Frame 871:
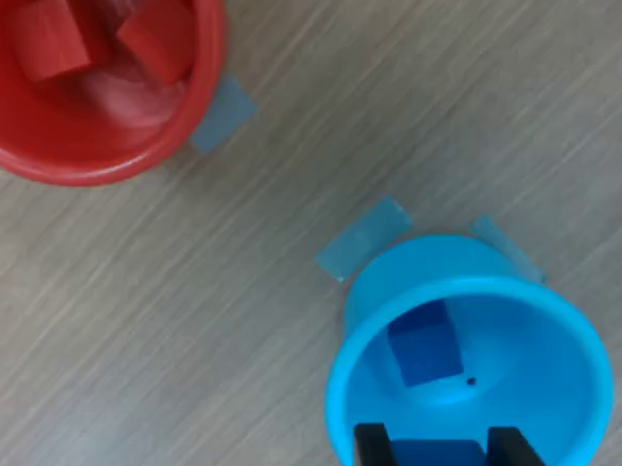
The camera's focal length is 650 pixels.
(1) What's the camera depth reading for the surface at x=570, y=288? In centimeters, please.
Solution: 29.3
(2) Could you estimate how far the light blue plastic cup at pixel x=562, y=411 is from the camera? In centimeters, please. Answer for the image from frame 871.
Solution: 24.7
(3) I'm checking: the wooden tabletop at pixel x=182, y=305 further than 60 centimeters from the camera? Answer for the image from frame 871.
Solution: No.
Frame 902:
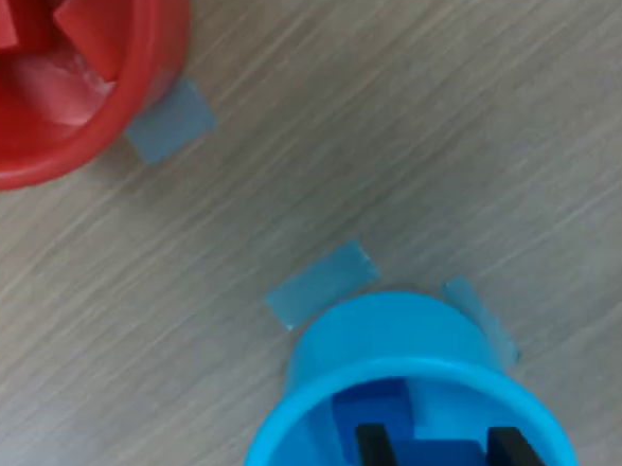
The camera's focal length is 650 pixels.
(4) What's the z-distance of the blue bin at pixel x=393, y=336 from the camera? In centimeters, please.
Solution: 19.8
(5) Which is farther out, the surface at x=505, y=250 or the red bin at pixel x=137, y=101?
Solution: surface at x=505, y=250
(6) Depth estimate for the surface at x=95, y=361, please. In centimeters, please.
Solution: 26.5
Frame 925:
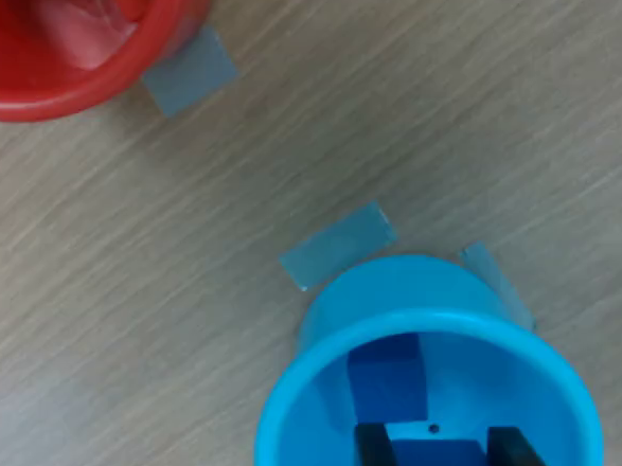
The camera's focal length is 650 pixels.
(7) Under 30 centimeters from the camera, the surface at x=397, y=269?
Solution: Yes.
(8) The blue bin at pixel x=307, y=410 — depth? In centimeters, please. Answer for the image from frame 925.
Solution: 23.7
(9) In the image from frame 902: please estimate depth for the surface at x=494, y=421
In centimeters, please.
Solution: 24.8
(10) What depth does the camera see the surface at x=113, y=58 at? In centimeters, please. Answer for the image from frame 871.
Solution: 25.7
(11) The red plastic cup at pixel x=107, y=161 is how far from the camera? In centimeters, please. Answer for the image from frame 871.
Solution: 20.4
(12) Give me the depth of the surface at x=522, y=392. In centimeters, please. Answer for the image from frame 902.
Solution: 17.9
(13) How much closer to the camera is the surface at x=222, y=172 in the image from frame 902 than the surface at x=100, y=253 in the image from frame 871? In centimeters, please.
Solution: 5.1
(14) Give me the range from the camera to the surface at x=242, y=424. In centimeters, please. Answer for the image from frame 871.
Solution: 31.7
